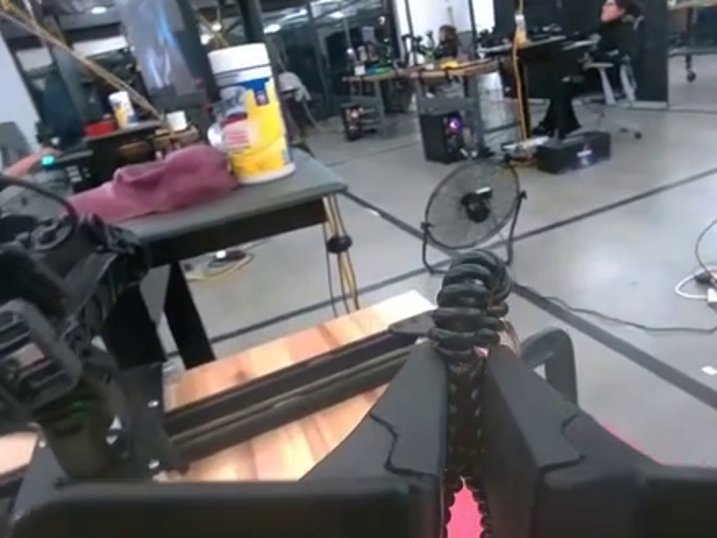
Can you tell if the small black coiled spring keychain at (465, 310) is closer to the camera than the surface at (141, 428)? Yep.
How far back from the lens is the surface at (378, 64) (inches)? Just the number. 211.9
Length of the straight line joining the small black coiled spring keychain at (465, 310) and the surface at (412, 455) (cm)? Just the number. 4.5
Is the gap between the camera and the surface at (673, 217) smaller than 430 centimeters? Yep.
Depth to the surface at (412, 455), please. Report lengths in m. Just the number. 0.062
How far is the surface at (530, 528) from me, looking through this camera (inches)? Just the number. 2.5
